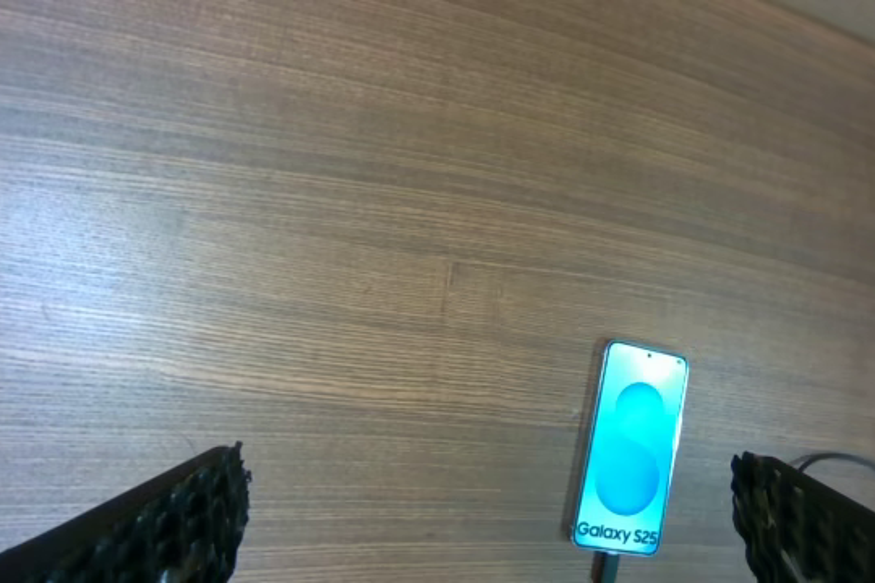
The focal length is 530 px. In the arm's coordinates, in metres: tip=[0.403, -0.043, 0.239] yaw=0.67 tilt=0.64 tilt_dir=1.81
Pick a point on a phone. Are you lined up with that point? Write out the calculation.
Phone: pixel (642, 381)
Spot straight below the gripper: (381, 388)
Gap right in the picture ≈ 0.188 m
Gap up in the picture ≈ 0.004 m
Picture right, in the arm's axes = (cos(yaw), sin(yaw)) = (cos(0.67), sin(0.67)) = (0.784, 0.621)
Picture up, in the arm's axes = (-sin(yaw), cos(yaw)) = (-0.621, 0.784)
Move = gap right * picture right + gap up * picture up = 0.188 * (0.784, 0.621) + 0.004 * (-0.621, 0.784) = (0.145, 0.120) m
New position = tip + move = (0.403, -0.043) + (0.145, 0.120) = (0.548, 0.077) m
Length of the move = sqrt(0.145^2 + 0.120^2) = 0.188 m
Lined up (within 0.02 m)? 0.188 >= 0.02, so no
